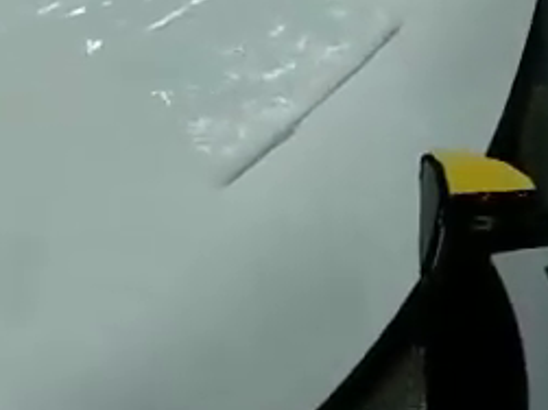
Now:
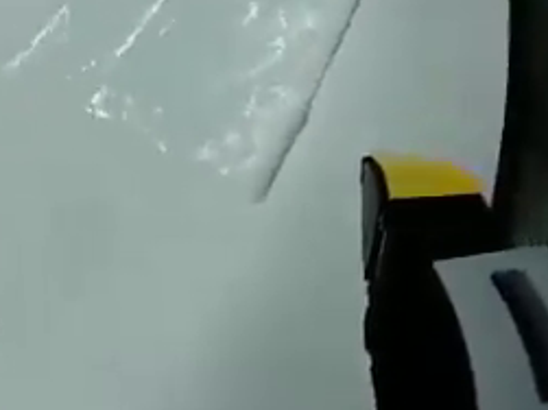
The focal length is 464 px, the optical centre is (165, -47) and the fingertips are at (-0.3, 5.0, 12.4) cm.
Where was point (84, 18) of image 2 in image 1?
out of view
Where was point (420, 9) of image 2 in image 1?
[428, 70]
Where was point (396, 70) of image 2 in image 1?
[389, 114]
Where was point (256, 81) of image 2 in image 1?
[262, 86]
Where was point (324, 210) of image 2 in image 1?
[282, 212]
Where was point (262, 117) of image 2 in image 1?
[255, 118]
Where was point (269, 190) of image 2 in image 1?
[235, 181]
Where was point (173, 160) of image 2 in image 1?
[162, 131]
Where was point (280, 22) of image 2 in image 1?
[299, 46]
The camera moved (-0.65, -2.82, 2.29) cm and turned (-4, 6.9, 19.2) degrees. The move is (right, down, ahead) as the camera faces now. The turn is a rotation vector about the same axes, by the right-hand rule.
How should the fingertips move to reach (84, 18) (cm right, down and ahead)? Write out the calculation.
Match in image 1: out of view, so can't triangulate
Depth by eye ~ 36.5 cm
Right of the camera ~ -6.6 cm
Down from the camera ~ 5.2 cm
From the fingertips = (right, down, depth) - fingertips = (-6.6, 5.2, 36.5) - (-0.3, 5.0, 12.4) = (-6.3, 0.2, 24.1) cm
Between the fingers? no
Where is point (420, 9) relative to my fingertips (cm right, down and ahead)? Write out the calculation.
Match in image 1: (428, 70)
Lens distortion: noticeable, but triangulation still works here
With the camera's turn undone = (428, 70) rotated by (4, -6.9, -19.2) degrees = (374, -47)
Shift in y = -47 - 9 = -56 px
Pixels from centre = -47 - (-47) = 0 px
Depth = (focal length * move down - pixels from centre * move ahead) / shift = (464 * (-2.82) - 0 * 2.29) / (-56) = (-1308.48 - 0) / (-56) = -1308.48 / (-56) = 23.4 cm
Right of the camera ~ 14.5 cm
Down from the camera ~ 3.2 cm
From the fingertips = (right, down, depth) - fingertips = (14.5, 3.2, 23.4) - (-0.3, 5.0, 12.4) = (14.8, -1.8, 11.0) cm
Between the fingers? no
